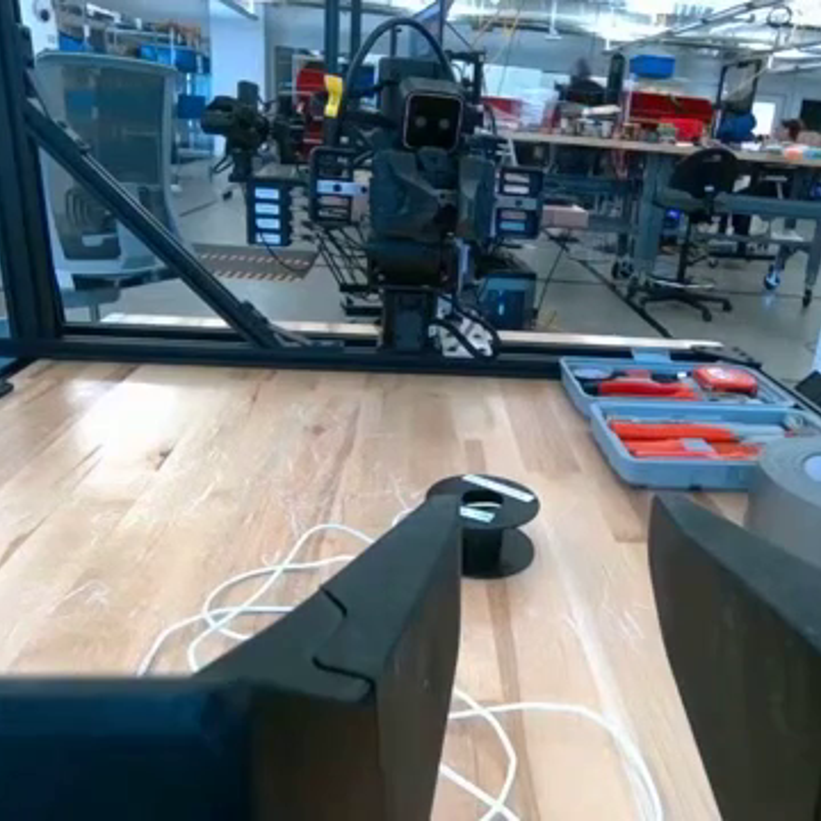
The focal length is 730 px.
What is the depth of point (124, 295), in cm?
284.2
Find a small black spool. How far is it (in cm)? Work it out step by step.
Location: (496, 543)
Edges: (483, 477), (483, 578)
Size in the image = 578 − 477 = 101 px
True size ≈ 6.2 cm
Depth = focal length × true size ÷ size in the image = 730 × 6.2 ÷ 101 = 44.8 cm
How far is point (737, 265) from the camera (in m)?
5.56
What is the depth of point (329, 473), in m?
0.54
